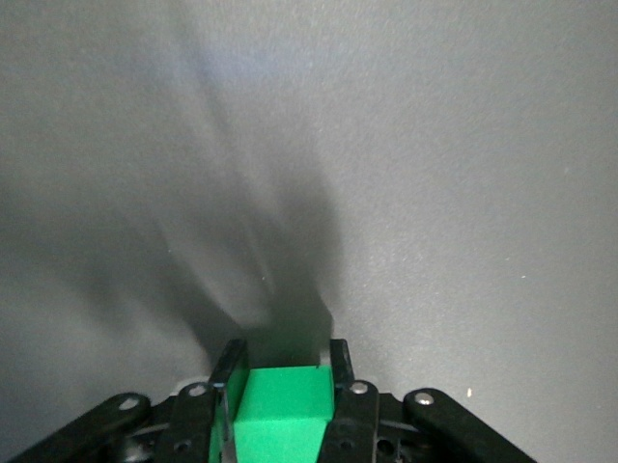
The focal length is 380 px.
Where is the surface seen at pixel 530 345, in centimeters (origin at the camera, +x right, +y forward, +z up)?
(10.3, 17.5, -5.2)

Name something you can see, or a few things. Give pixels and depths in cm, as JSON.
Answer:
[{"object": "green cube", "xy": [282, 410], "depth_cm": 12.4}]

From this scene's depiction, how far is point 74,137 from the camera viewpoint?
130 millimetres

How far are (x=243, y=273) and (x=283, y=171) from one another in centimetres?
4.4

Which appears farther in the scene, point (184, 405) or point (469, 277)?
point (469, 277)

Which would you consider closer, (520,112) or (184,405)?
(184,405)

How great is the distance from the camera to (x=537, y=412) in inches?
7.34

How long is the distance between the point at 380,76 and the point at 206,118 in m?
0.065

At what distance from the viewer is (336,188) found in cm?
14.5

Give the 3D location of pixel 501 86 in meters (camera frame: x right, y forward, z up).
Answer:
(0.072, 0.140, 0.056)

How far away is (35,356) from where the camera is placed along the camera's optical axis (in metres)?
0.151

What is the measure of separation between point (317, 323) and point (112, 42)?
0.420 ft

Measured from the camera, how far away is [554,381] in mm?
182

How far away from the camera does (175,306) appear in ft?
0.498

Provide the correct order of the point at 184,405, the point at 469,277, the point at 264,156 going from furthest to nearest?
1. the point at 469,277
2. the point at 264,156
3. the point at 184,405

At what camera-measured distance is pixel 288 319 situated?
0.158m

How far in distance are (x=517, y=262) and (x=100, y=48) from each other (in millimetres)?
180

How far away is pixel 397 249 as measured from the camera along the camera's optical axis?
155mm
